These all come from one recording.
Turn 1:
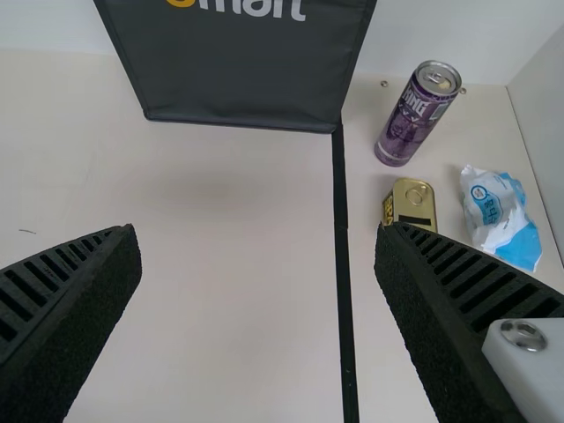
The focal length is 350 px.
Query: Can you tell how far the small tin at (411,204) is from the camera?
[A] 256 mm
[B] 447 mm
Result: B
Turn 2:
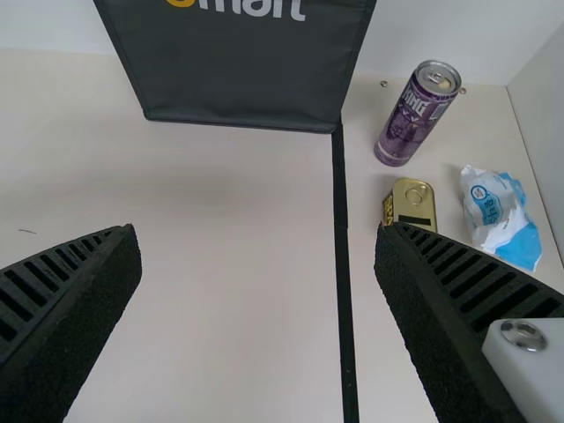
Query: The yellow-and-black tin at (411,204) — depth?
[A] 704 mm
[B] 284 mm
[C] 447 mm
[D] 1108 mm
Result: C
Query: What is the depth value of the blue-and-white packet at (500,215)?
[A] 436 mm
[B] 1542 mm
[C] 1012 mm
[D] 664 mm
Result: A
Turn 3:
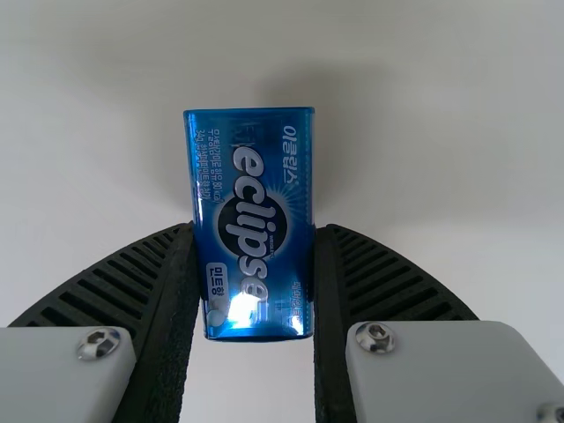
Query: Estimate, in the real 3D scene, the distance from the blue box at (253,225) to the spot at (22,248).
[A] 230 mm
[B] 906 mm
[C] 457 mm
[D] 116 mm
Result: D
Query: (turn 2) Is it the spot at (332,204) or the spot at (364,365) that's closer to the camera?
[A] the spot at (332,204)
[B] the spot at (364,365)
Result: B
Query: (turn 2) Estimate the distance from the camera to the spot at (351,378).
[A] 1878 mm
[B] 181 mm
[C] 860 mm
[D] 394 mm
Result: D
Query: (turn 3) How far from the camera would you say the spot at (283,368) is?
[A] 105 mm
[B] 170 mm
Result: B
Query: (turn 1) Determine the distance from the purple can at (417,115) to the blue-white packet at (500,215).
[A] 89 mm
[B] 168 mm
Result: B
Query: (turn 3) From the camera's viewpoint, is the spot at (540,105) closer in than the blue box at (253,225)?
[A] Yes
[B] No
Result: B
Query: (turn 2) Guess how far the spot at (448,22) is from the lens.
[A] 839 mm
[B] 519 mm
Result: B
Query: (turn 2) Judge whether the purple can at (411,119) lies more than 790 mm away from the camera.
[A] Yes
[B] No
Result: B
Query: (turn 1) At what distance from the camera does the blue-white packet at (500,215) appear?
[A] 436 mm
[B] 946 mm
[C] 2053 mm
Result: A
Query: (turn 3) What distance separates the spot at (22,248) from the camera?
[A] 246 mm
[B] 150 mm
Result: B
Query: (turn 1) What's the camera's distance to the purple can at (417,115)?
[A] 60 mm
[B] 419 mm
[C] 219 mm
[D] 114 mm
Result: B
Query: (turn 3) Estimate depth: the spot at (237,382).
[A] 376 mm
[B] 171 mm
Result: B
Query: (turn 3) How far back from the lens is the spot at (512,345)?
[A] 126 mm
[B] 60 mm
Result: B
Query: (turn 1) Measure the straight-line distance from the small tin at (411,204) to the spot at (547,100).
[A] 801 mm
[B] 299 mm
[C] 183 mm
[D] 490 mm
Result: B
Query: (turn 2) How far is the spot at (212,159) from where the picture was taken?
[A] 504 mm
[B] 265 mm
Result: A
